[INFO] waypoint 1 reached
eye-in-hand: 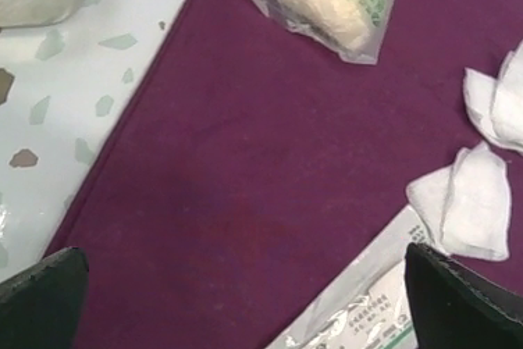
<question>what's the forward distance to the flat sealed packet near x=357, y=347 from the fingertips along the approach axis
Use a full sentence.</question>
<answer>In the pointing direction, the distance still to close between the jaws and the flat sealed packet near x=357, y=347 is 3.1 centimeters.</answer>
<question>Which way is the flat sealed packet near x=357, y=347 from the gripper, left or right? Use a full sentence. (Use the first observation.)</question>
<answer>Relative to the end effector, the flat sealed packet near x=357, y=347 falls on the right.</answer>
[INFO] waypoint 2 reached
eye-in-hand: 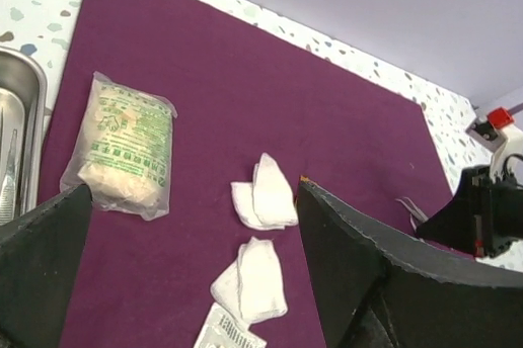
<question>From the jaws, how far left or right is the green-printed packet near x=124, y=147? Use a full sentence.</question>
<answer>The arm's lateral step to align the jaws with the green-printed packet near x=124, y=147 is 6.7 centimeters left.</answer>
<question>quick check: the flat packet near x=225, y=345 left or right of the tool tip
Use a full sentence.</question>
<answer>The lateral correction needed for the flat packet near x=225, y=345 is to the right.</answer>
